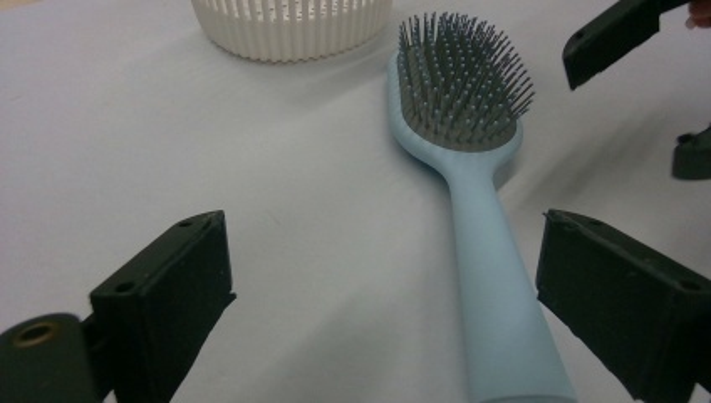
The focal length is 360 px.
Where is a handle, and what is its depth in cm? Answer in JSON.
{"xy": [517, 373], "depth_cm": 11.2}
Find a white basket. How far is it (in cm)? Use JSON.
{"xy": [260, 29], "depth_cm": 22.8}
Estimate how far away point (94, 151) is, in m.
0.19
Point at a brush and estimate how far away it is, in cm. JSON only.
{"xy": [460, 88], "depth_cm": 19.3}
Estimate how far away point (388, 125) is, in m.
0.22
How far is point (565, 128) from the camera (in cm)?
23.0
